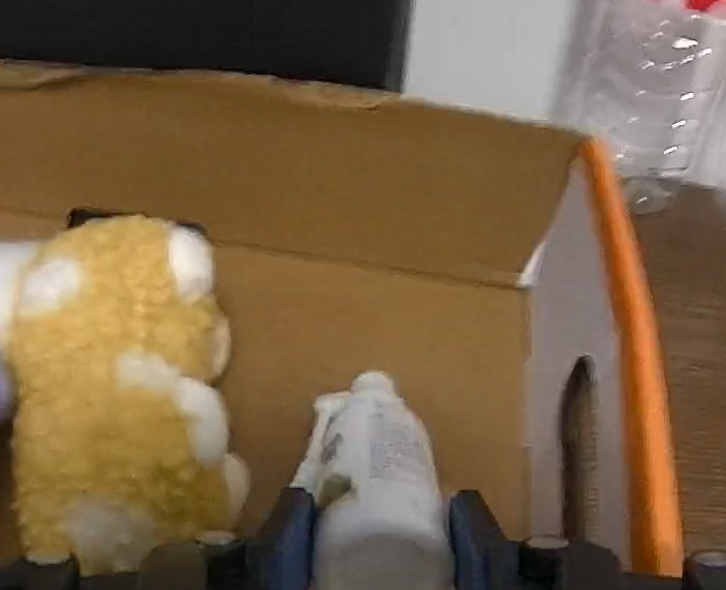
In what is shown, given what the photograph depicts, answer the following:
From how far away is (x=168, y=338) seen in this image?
0.18 metres

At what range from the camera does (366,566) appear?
121mm

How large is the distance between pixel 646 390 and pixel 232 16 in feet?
0.57

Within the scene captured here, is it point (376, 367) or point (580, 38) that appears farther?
point (580, 38)

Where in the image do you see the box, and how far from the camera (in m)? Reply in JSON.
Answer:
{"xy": [219, 158], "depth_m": 0.268}

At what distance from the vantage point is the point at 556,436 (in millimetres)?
210

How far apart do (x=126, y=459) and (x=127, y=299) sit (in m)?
0.04

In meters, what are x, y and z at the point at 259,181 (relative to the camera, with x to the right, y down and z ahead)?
(-0.037, -0.041, 0.272)

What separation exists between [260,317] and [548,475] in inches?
4.50

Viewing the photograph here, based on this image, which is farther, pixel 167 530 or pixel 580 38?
pixel 580 38

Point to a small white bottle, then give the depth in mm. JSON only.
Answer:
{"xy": [383, 489], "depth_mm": 131}

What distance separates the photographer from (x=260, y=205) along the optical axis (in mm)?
280

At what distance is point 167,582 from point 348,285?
0.20 metres

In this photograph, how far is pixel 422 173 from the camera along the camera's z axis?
0.26m

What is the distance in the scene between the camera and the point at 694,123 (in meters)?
0.33

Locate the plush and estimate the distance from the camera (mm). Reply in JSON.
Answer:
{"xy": [115, 383], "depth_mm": 169}

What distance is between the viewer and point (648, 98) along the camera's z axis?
307mm

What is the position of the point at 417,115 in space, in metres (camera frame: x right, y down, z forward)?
(0.018, -0.059, 0.247)

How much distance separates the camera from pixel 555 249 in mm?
257

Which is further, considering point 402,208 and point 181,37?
point 402,208
